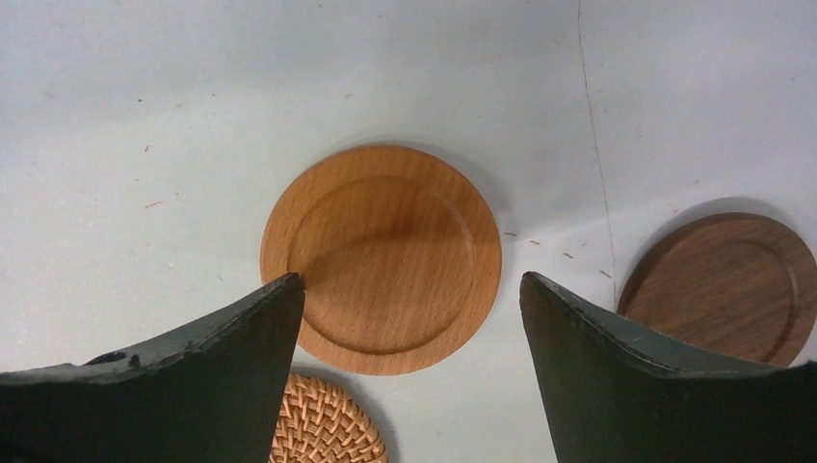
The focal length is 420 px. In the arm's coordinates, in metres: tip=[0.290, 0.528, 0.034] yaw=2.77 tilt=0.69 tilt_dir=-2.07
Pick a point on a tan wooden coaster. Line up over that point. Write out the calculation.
Tan wooden coaster: at (382, 257)
Where the gripper would land: (408, 274)
Offset right in the image ≈ -0.009 m
Offset up in the image ≈ 0.007 m
Image right, in the arm's axes = (cos(yaw), sin(yaw)) = (cos(2.77), sin(2.77)) = (-0.932, 0.363)
Image up, in the arm's axes = (-sin(yaw), cos(yaw)) = (-0.363, -0.932)
Move = offset right × image right + offset up × image up = -0.009 × (-0.932, 0.363) + 0.007 × (-0.363, -0.932) = (0.006, -0.010) m
Target = tip + move = (0.290, 0.528) + (0.006, -0.010) = (0.296, 0.518) m
Distance to move = √(0.006² + (-0.010)²) = 0.012 m
Lined up to begin with (within 0.02 m)? 0.012 < 0.02, so yes
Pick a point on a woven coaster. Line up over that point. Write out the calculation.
Woven coaster: at (322, 424)
Where the gripper would land: (408, 274)
Offset right in the image ≈ -0.035 m
Offset up in the image ≈ -0.065 m
Image right, in the arm's axes = (cos(yaw), sin(yaw)) = (cos(2.77), sin(2.77)) = (-0.932, 0.363)
Image up, in the arm's axes = (-sin(yaw), cos(yaw)) = (-0.363, -0.932)
Move = offset right × image right + offset up × image up = -0.035 × (-0.932, 0.363) + (-0.065) × (-0.363, -0.932) = (0.056, 0.048) m
Target = tip + move = (0.290, 0.528) + (0.056, 0.048) = (0.346, 0.576) m
Distance to move = √(0.056² + 0.048²) = 0.074 m
Lined up to begin with (within 0.02 m)? 0.074 ≥ 0.02, so no
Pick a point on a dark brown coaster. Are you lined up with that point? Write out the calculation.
Dark brown coaster: at (725, 285)
Where the gripper would land: (408, 274)
Offset right in the image ≈ 0.134 m
Offset up in the image ≈ -0.009 m
Image right, in the arm's axes = (cos(yaw), sin(yaw)) = (cos(2.77), sin(2.77)) = (-0.932, 0.363)
Image up, in the arm's axes = (-sin(yaw), cos(yaw)) = (-0.363, -0.932)
Move = offset right × image right + offset up × image up = 0.134 × (-0.932, 0.363) + (-0.009) × (-0.363, -0.932) = (-0.122, 0.057) m
Target = tip + move = (0.290, 0.528) + (-0.122, 0.057) = (0.168, 0.585) m
Distance to move = √((-0.122)² + 0.057²) = 0.135 m
Lined up (within 0.02 m)? 0.135 ≥ 0.02, so no
